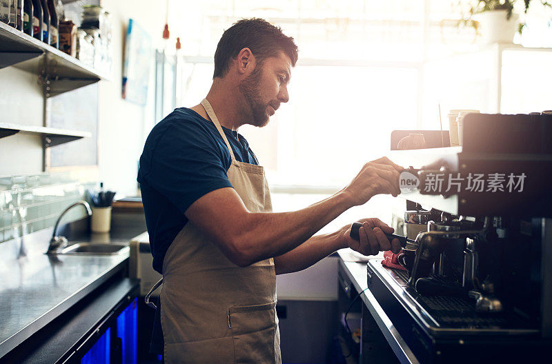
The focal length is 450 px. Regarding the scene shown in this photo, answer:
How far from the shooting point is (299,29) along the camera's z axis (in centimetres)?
425

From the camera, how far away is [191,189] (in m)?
0.97

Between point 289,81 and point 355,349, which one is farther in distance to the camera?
point 355,349

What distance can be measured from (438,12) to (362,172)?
3678mm

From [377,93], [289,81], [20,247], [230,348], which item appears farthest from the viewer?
[377,93]

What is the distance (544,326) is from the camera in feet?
3.05

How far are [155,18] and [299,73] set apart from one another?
4.53 ft

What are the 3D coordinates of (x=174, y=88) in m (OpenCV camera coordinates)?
(-0.95, -0.87, 4.20)

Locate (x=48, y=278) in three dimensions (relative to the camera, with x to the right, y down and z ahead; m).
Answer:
(-0.92, 0.39, 1.83)

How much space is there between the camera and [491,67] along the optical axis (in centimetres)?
287

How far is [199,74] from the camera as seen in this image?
14.1ft

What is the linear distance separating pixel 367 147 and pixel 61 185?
2786 millimetres

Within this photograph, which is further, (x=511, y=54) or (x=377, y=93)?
(x=377, y=93)

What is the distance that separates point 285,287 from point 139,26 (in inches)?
88.1

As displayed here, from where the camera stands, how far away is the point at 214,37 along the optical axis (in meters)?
4.28

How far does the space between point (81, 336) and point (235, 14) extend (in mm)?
3495

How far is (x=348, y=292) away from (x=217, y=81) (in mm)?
1274

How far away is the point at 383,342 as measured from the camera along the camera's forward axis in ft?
5.79

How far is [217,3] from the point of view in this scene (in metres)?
4.27

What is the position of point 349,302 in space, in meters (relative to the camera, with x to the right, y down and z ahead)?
(0.42, 0.69, 2.59)

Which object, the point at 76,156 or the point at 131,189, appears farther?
the point at 131,189

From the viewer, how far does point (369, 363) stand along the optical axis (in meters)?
1.77

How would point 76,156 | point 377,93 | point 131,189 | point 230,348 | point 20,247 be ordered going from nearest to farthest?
1. point 230,348
2. point 20,247
3. point 76,156
4. point 131,189
5. point 377,93
